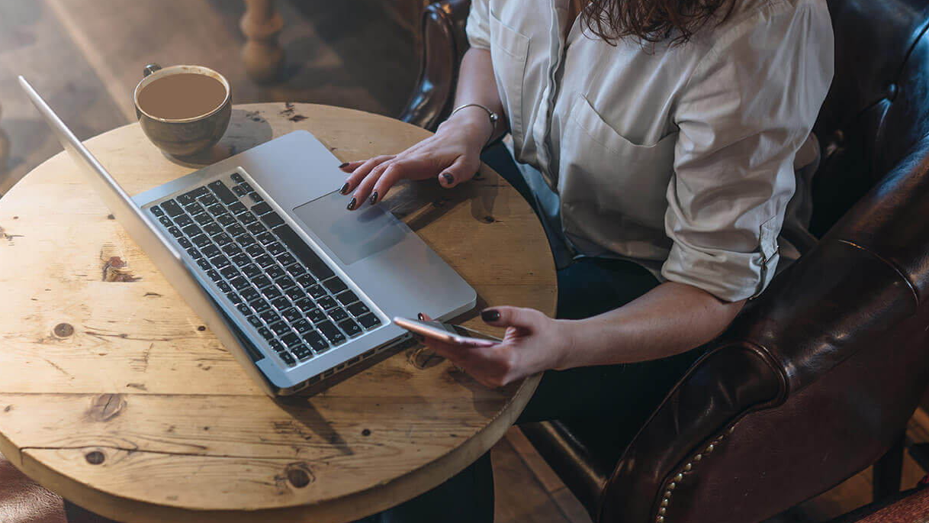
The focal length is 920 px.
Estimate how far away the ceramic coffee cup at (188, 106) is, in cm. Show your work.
Edge pixels: (134, 108), (231, 108)
Real span ≈ 12.4 cm
Apparent span = 231 − 134 = 97 px
Distance from the camera = focal length × real span / apparent span = 920 × 12.4 / 97 = 117.6 cm
